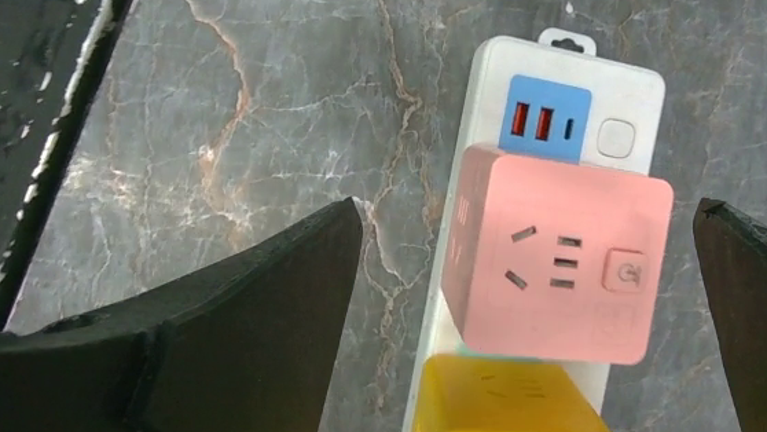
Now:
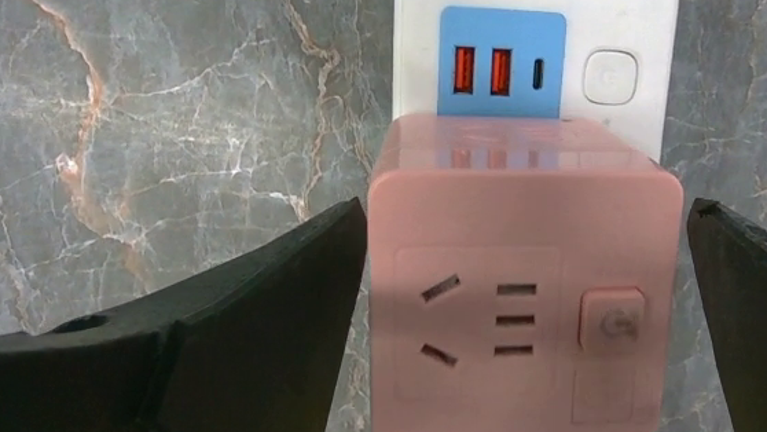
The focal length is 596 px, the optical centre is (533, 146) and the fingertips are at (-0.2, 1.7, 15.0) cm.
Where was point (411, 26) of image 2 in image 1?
[490, 84]
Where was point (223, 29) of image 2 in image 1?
[344, 71]
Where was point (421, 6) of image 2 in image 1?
[499, 71]
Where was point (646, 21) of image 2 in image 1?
[643, 104]
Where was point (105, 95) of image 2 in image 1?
[248, 106]
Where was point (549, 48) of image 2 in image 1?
[578, 112]
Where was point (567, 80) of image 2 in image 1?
[587, 136]
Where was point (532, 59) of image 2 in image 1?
[566, 118]
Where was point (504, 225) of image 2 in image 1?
[565, 198]
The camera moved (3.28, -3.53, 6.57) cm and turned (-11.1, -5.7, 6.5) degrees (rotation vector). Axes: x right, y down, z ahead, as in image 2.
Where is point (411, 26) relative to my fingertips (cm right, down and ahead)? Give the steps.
Same point in image 1: (490, 84)
Lens distortion: small
Without the rotation = (490, 84) rotated by (11.1, 5.7, -6.5) degrees = (535, -34)
Disparity in x = 535 - 411 = 124 px
Pixels from centre = 535 - 533 = 2 px
Depth = (focal length * move right - pixels from centre * move ahead) / disparity = (596 * 3.28 - 2 * 6.57) / 124 = (1954.88 - 13.14) / 124 = 1941.74 / 124 = 15.7 cm
Right of the camera = (x - centre x) * depth / focal length = (411 - 533) * 15.7 / 596 = -3.2 cm
Down from the camera = (y - centre y) * depth / focal length = (26 - 146) * 15.7 / 596 = -3.2 cm
Offset = (right, down, depth) - fingertips = (-3.2, -3.2, 15.7) - (-0.2, 1.7, 15.0) = (-3.0, -4.9, 0.7) cm
Would closing now pinch that exact spot? no
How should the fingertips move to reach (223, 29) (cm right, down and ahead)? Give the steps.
Same point in image 1: (344, 71)
Lens distortion: small
Without the rotation = (344, 71) rotated by (11.1, 5.7, -6.5) degrees = (387, -27)
Disparity in x = 387 - 223 = 164 px
Pixels from centre = 387 - 533 = -146 px
Depth = (focal length * move right - pixels from centre * move ahead) / disparity = (596 * 3.28 - (-146) * 6.57) / 164 = (1954.88 - (-959.22)) / 164 = 2914.1 / 164 = 17.8 cm
Right of the camera = (x - centre x) * depth / focal length = (223 - 533) * 17.8 / 596 = -9.3 cm
Down from the camera = (y - centre y) * depth / focal length = (29 - 146) * 17.8 / 596 = -3.5 cm
Offset = (right, down, depth) - fingertips = (-9.3, -3.5, 17.8) - (-0.2, 1.7, 15.0) = (-9.1, -5.2, 2.8) cm
Would closing now pinch that exact spot? no
